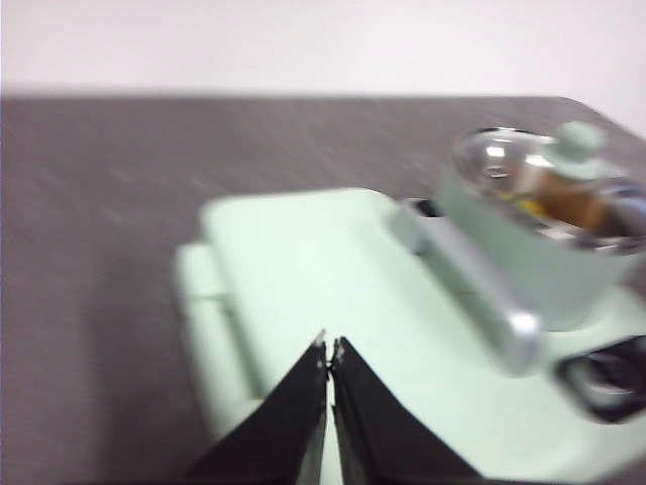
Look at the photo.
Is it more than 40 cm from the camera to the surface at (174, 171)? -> yes
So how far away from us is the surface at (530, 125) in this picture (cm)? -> I'd say 81.6 cm.
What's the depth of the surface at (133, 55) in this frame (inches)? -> Roughly 24.2 in.
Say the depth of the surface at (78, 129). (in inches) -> About 21.3 in from the camera.
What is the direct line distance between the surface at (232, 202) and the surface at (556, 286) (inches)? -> About 9.7 in apart.
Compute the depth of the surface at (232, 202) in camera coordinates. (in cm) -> The camera is 35.0 cm from the surface at (232, 202).
